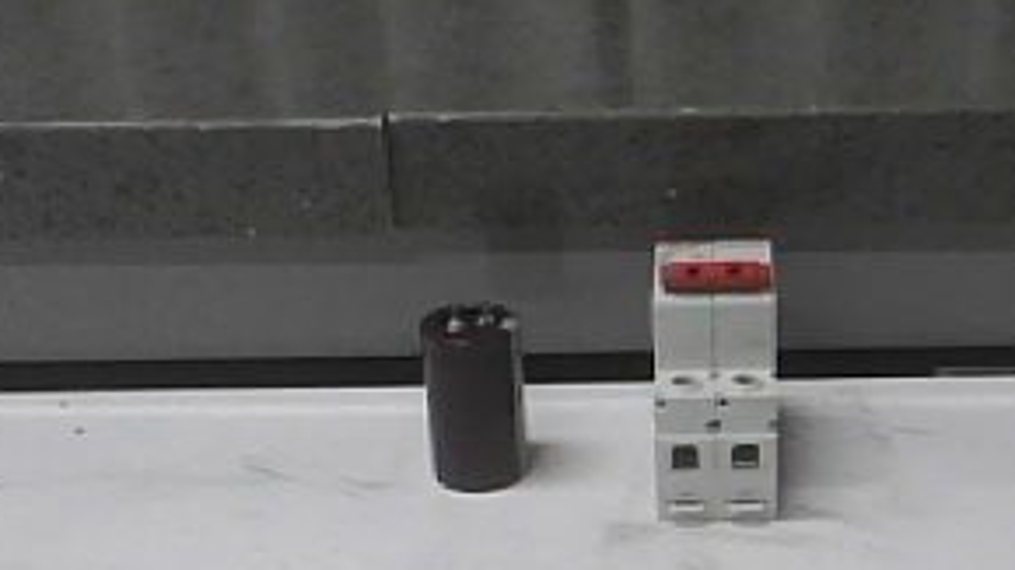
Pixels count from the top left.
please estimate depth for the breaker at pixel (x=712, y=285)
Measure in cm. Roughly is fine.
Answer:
49 centimetres.
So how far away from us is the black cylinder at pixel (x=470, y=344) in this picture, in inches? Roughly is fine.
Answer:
20 inches.
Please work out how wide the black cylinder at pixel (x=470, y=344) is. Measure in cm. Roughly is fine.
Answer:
3 centimetres.
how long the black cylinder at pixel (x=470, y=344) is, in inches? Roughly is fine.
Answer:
2 inches.
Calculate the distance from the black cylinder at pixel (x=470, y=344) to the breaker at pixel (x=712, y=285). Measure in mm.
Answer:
74 millimetres.
